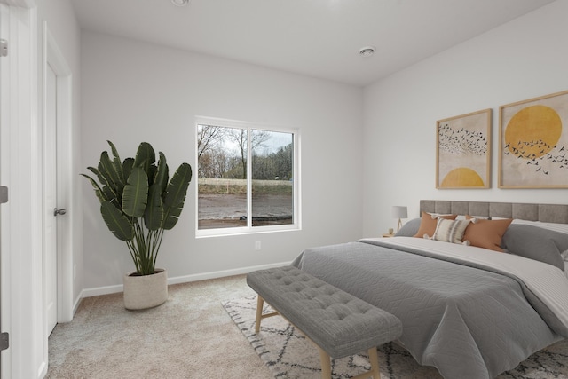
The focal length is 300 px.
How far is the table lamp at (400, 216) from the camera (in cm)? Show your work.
Endpoints: (395, 205), (398, 230)
Actual size ≈ 31.7 cm
Apparent size = √((398 - 395)² + (230 - 205)²) = 25 px
Depth = focal length × actual size / apparent size = 300 × 31.7 / 25 = 380.4 cm
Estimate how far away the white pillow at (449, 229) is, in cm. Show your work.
Endpoints: (432, 239), (471, 220)
Actual size ≈ 39.2 cm
Apparent size = √((471 - 432)² + (239 - 220)²) = 43 px
Depth = focal length × actual size / apparent size = 300 × 39.2 / 43 = 273.5 cm
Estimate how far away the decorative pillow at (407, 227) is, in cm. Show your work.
Endpoints: (394, 236), (420, 218)
Actual size ≈ 34.8 cm
Apparent size = √((420 - 394)² + (236 - 218)²) = 32 px
Depth = focal length × actual size / apparent size = 300 × 34.8 / 32 = 326.2 cm
